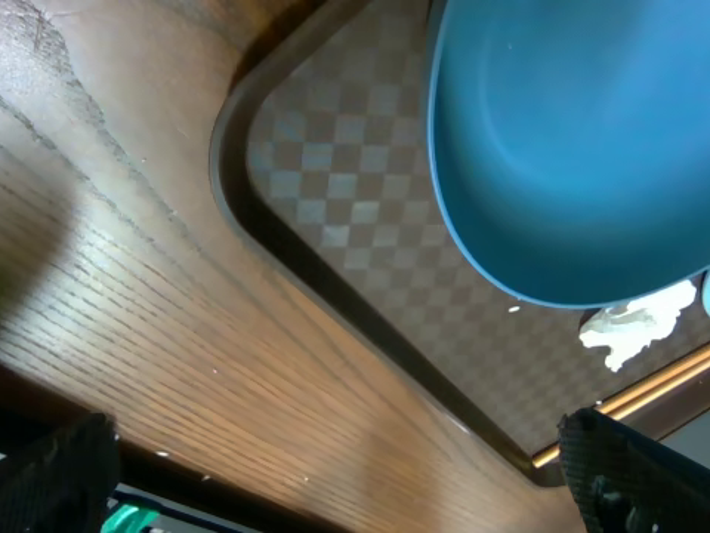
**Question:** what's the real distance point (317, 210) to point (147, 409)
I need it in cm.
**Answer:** 14.4cm

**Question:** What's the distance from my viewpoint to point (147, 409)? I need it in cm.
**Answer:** 25.2cm

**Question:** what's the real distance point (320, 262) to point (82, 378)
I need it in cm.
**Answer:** 13.1cm

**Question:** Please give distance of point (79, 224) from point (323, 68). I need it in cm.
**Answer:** 11.5cm

